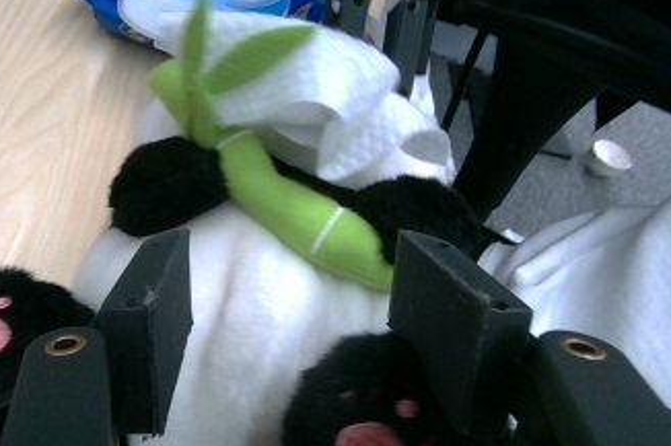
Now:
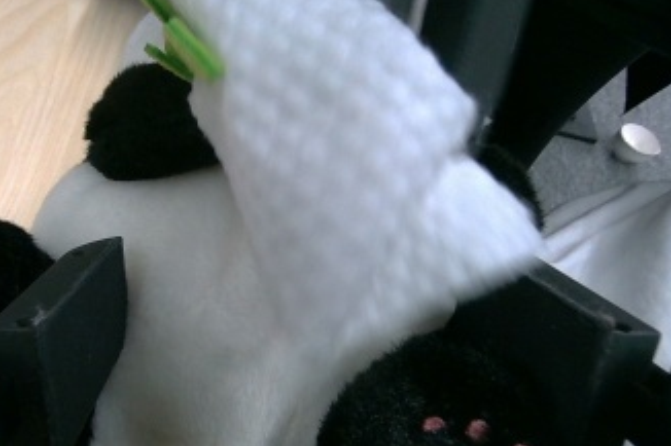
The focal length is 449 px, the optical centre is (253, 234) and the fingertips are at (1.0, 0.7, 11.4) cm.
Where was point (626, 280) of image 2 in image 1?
[598, 302]
